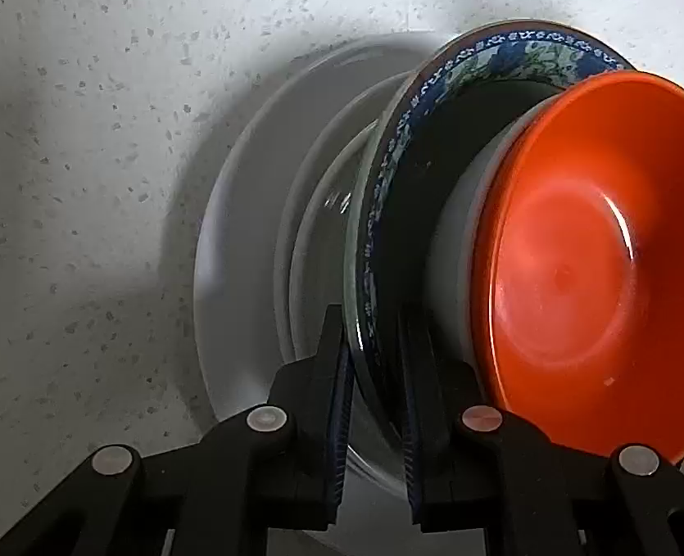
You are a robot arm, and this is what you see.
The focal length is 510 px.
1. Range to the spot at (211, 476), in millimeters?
70 millimeters
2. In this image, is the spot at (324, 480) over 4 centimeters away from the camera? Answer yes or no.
yes
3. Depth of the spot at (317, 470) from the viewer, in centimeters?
7.8 centimeters
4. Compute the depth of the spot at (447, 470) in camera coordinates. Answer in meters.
0.076 meters
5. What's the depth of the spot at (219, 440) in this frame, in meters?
0.078 meters
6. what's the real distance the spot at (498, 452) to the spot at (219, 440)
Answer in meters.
0.044 meters
